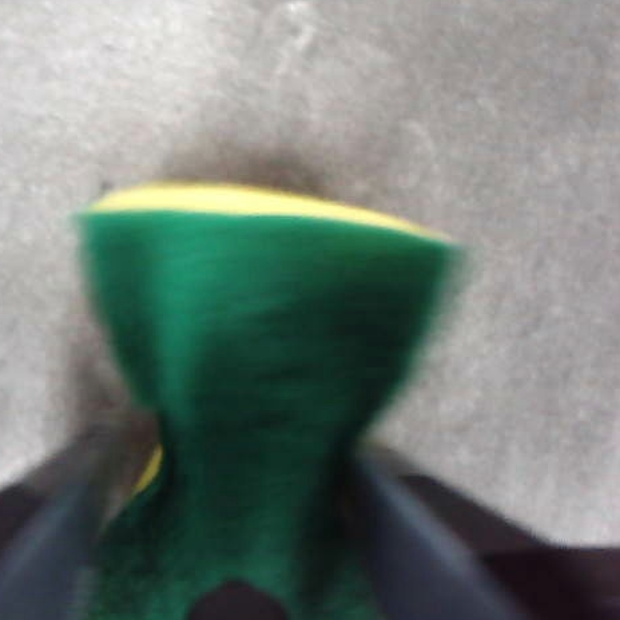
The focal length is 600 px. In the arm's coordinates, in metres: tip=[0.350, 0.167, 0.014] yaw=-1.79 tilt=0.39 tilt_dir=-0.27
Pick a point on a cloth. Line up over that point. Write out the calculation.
Cloth: at (263, 396)
Going straight down, the gripper lands at: (226, 425)
Gap right in the image: about 0.007 m
Gap up in the image: about 0.010 m
Image right, in the arm's axes = (cos(yaw), sin(yaw)) = (cos(-1.79), sin(-1.79)) = (-0.217, -0.976)
Image up, in the arm's axes = (-sin(yaw), cos(yaw)) = (0.976, -0.217)
Move = gap right * image right + gap up * image up = 0.007 * (-0.217, -0.976) + 0.010 * (0.976, -0.217) = (0.008, -0.009) m
New position = tip + move = (0.350, 0.167) + (0.008, -0.009) = (0.358, 0.158) m
Length of the move = sqrt(0.008^2 + (-0.009)^2) = 0.012 m
Lined up already (within 0.02 m)? 0.012 < 0.02, so yes
